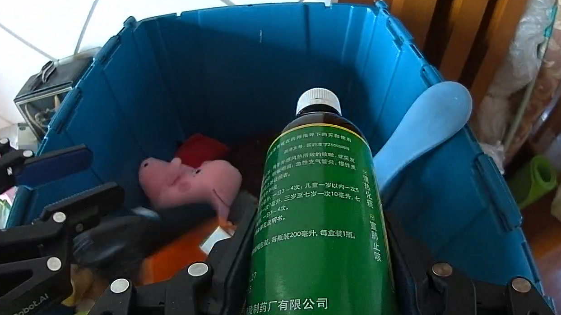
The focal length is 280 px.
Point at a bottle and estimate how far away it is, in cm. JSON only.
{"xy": [322, 241], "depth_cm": 7.6}
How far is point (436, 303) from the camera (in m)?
0.063
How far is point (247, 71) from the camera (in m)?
0.425
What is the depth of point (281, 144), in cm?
11.3
